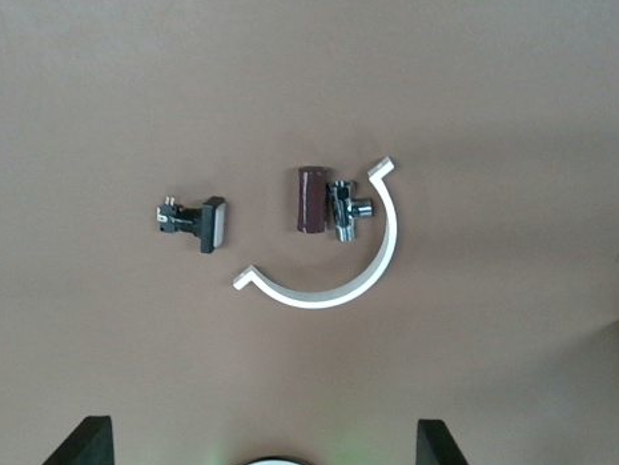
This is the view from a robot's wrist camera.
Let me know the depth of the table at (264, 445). about 61.0 cm
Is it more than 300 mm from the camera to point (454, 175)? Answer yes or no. yes
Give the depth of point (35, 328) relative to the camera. about 55.5 cm
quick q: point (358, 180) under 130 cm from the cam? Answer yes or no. yes
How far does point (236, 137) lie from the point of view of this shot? about 49.8 cm
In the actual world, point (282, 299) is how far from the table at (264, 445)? about 20.7 cm
